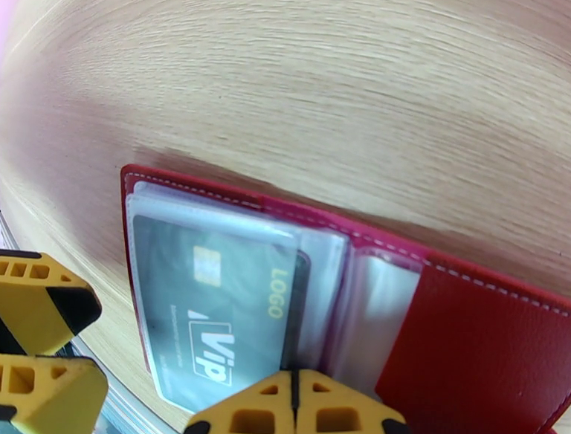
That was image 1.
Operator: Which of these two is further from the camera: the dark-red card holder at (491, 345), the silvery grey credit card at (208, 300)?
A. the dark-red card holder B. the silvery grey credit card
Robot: B
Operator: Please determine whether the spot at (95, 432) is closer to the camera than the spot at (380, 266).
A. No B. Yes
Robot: A
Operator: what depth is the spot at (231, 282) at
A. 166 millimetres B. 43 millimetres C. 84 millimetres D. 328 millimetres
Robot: C
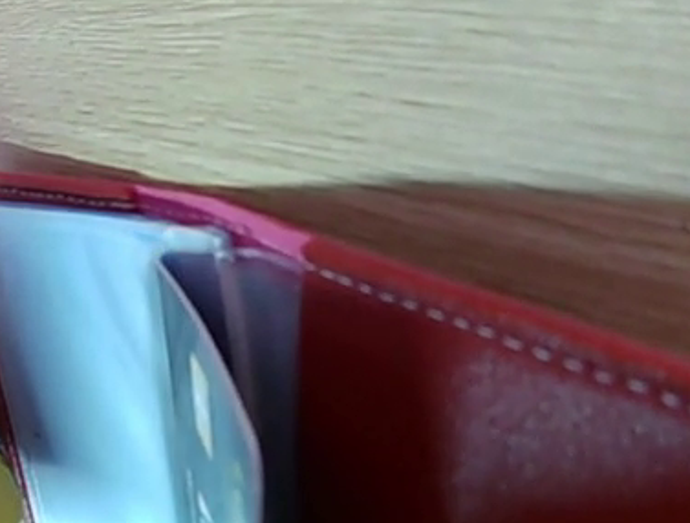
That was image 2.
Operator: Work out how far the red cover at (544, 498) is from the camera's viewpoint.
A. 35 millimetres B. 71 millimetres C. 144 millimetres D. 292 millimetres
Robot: B
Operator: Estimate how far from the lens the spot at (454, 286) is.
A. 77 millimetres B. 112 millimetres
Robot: A
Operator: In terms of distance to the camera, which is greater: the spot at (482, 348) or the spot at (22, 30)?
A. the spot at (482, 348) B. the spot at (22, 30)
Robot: B
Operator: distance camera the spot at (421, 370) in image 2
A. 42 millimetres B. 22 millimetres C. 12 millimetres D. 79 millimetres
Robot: D
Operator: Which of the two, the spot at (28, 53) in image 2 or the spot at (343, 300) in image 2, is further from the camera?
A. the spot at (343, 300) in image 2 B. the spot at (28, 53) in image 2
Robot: B
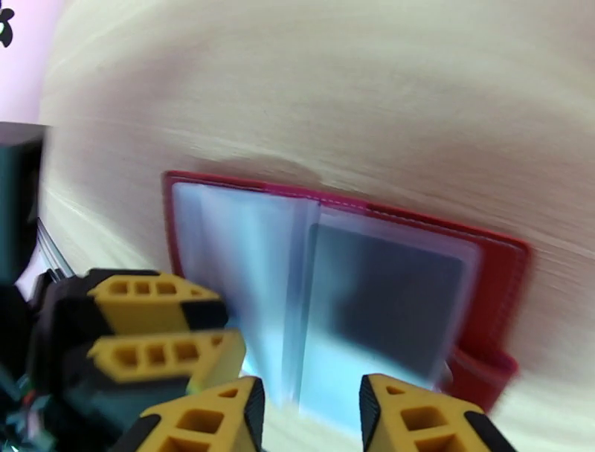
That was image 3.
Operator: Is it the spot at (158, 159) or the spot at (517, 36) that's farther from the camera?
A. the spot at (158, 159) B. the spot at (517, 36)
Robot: A
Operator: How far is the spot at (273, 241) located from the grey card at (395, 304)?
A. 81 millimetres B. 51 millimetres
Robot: B
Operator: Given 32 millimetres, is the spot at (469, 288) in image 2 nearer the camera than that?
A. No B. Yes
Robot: A
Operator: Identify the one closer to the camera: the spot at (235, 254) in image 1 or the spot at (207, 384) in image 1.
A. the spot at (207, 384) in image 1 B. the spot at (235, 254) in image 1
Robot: B
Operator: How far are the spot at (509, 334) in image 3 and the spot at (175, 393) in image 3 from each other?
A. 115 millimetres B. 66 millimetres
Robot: A
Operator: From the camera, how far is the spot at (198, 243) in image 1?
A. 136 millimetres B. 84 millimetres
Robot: B
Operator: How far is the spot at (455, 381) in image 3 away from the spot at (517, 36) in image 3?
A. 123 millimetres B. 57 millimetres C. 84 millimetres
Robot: A
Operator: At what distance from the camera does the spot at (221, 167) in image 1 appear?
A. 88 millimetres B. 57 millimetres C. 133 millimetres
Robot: A
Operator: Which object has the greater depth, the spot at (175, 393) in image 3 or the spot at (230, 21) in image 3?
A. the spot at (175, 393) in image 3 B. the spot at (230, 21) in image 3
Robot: B
